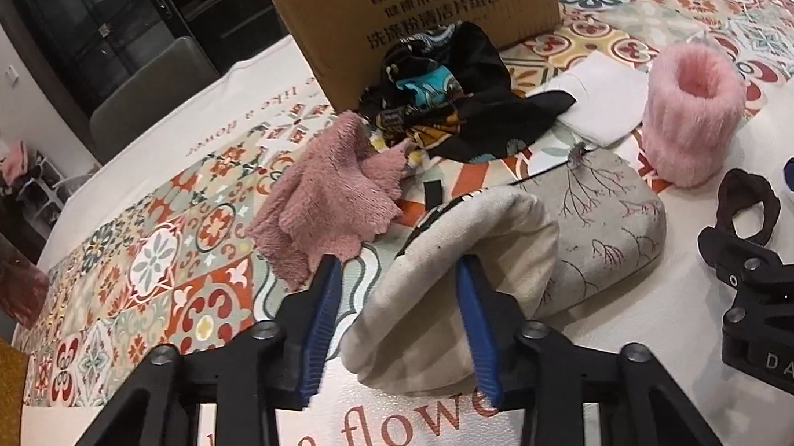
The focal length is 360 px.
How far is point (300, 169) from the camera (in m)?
0.210
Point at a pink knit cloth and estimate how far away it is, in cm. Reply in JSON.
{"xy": [332, 201], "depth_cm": 20.1}
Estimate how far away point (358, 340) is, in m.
0.121
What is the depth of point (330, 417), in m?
0.141
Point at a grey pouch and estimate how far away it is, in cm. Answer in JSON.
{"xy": [608, 214], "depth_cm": 14.1}
